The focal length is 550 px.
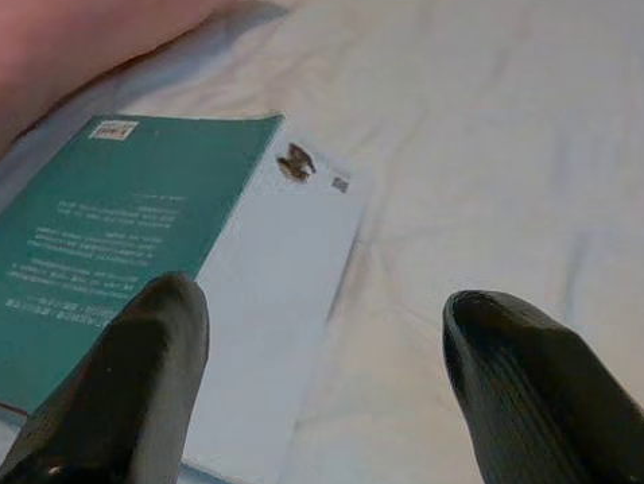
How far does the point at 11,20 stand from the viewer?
310 mm

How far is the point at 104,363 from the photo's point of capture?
0.222 ft

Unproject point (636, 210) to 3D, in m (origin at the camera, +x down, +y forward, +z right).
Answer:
(-0.017, 0.314, 0.172)

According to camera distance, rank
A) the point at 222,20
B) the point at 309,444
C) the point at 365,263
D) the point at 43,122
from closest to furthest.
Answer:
the point at 309,444 < the point at 365,263 < the point at 43,122 < the point at 222,20

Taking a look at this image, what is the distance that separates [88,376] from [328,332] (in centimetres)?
19.8

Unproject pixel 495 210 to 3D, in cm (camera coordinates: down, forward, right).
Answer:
(-1.7, 31.5, 9.6)

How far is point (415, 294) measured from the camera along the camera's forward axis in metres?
0.28

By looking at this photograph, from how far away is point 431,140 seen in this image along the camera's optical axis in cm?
35.9

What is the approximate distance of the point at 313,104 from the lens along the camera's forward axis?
1.282ft

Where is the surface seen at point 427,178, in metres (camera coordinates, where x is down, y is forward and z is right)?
(-0.037, 0.333, 0.062)

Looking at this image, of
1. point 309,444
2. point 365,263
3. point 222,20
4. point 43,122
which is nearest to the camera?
point 309,444

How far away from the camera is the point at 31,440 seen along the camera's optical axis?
2.36 inches

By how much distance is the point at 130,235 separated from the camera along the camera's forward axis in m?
0.29

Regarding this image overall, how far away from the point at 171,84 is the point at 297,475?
1.018 feet

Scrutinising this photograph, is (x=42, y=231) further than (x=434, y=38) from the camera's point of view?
No

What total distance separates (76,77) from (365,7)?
0.877 feet

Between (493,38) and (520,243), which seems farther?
(493,38)

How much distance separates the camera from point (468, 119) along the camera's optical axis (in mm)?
376

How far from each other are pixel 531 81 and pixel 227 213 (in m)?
0.26

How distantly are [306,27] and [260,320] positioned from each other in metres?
0.31

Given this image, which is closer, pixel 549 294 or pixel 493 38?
pixel 549 294

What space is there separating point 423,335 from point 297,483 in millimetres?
89

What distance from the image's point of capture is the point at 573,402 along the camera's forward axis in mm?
66
